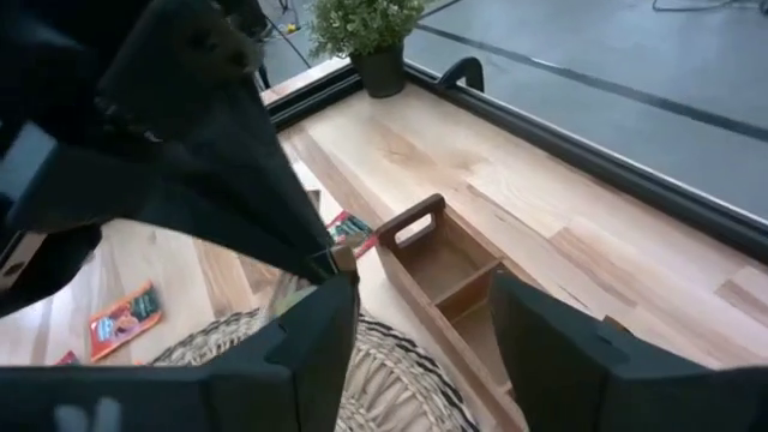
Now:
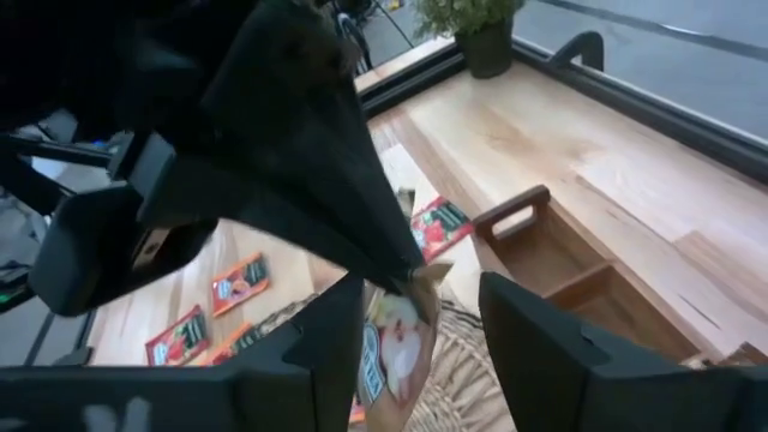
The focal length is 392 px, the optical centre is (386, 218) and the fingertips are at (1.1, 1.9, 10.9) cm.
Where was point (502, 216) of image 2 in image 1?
[403, 225]
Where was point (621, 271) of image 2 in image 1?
[509, 267]
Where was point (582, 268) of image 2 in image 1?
[477, 267]
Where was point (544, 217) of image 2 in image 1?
[441, 224]
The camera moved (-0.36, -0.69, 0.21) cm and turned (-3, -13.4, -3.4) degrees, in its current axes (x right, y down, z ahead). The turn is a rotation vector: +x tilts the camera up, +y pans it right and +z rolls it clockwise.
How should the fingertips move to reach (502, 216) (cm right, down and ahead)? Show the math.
In image 1: (403, 225)
Lens distortion: small
Without the rotation = (403, 225) rotated by (3, 13.4, 3.4) degrees = (498, 208)
Disparity in y = 208 - 216 = -8 px, too small to triangulate
Estimated depth ~ 32.2 cm
Right of the camera = (x - centre x) * depth / focal length = (502 - 386) * 32.2 / 392 = 9.5 cm
Down from the camera = (y - centre y) * depth / focal length = (216 - 218) * 32.2 / 392 = -0.2 cm
From the fingertips = (right, down, depth) - fingertips = (9.5, -0.2, 32.2) - (1.1, 1.9, 10.9) = (8.4, -2.1, 21.3) cm
Between the fingers? no
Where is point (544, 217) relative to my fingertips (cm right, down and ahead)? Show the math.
In image 1: (441, 224)
Lens distortion: small
Without the rotation = (441, 224) rotated by (3, 13.4, 3.4) degrees = (540, 209)
Disparity in y = 209 - 217 = -8 px, too small to triangulate
Estimated depth ~ 33.4 cm
Right of the camera ~ 13.6 cm
Down from the camera ~ 0.0 cm
From the fingertips = (right, down, depth) - fingertips = (13.6, 0.0, 33.4) - (1.1, 1.9, 10.9) = (12.5, -1.9, 22.5) cm
Between the fingers? no
